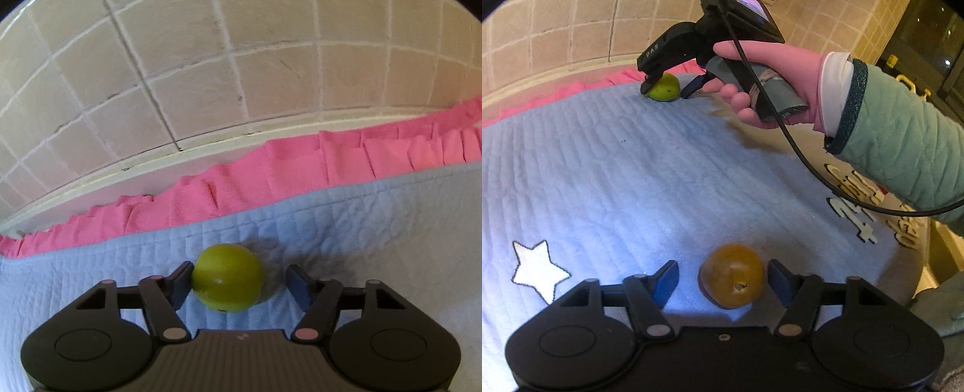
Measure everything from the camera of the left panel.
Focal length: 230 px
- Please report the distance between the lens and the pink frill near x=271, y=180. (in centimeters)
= 19.3
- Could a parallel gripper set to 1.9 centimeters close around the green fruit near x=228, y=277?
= No.
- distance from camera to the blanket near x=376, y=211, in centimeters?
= 15.8
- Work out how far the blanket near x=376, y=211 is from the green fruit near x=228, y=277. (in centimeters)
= 12.7
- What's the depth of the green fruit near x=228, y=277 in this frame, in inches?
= 4.9
